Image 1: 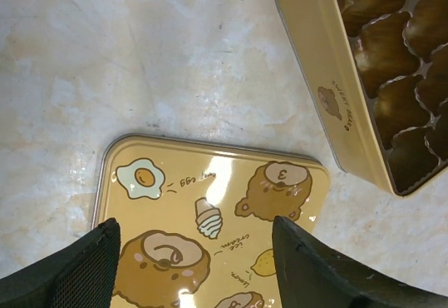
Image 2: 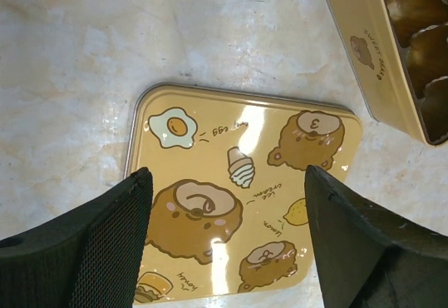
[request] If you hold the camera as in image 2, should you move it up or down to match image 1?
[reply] Up
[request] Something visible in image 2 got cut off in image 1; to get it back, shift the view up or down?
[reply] Down
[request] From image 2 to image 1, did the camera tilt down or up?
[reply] Up
